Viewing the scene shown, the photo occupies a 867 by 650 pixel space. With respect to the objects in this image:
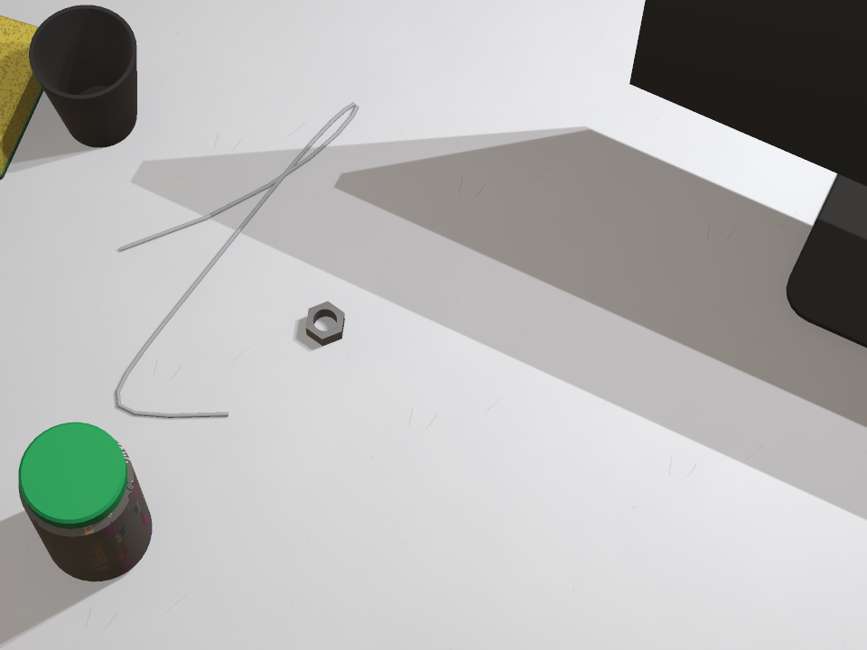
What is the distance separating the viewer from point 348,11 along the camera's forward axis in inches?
64.12

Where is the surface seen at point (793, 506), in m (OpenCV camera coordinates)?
(0.249, 0.126, 1.479)

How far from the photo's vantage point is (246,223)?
1.556m

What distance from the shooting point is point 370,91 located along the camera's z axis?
63.07 inches

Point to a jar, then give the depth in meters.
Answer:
(85,501), 1.340 meters

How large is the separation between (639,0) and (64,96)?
44.9 centimetres

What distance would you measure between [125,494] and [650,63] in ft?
1.542

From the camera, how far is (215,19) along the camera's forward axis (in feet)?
5.331

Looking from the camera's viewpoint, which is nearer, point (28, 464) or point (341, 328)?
point (28, 464)

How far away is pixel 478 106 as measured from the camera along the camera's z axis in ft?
5.242

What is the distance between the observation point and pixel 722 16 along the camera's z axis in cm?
139.3

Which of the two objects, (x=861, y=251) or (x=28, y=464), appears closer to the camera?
(x=28, y=464)

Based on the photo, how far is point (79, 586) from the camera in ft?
4.765

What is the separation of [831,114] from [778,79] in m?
0.044

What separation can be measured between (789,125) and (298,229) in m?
0.361

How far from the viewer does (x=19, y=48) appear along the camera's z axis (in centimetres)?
156.8

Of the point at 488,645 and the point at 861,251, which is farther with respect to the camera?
the point at 861,251

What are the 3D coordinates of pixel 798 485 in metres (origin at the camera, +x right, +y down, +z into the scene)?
(0.254, 0.112, 1.485)
